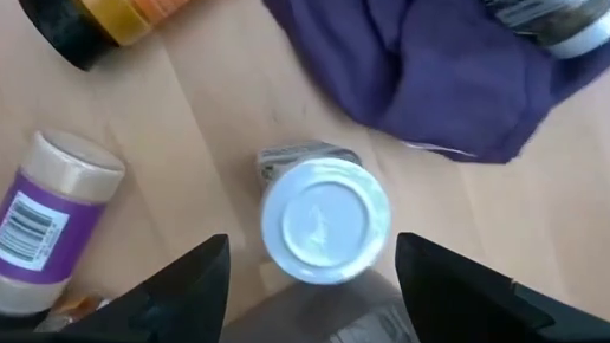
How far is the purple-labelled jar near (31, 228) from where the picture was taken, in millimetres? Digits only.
174

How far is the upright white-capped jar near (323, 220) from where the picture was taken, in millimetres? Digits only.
132

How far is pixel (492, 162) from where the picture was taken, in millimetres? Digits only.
246

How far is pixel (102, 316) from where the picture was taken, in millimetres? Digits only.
59

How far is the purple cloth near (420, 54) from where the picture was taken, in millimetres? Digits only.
214

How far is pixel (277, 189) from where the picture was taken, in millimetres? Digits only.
131

